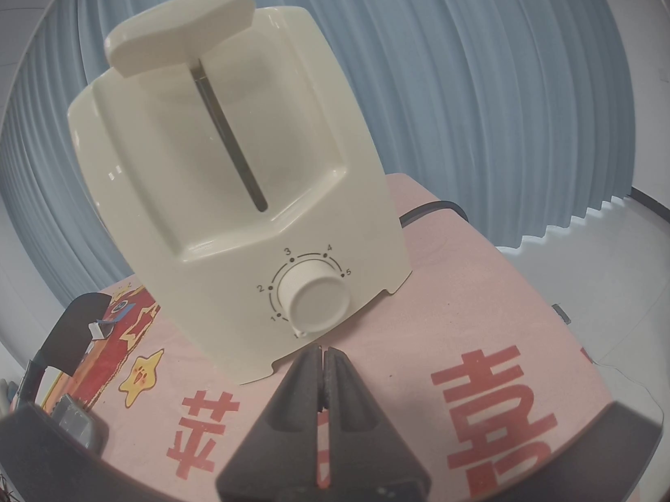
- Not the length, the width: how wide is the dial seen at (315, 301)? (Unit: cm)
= 2.7
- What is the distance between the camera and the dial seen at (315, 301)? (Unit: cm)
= 8.4
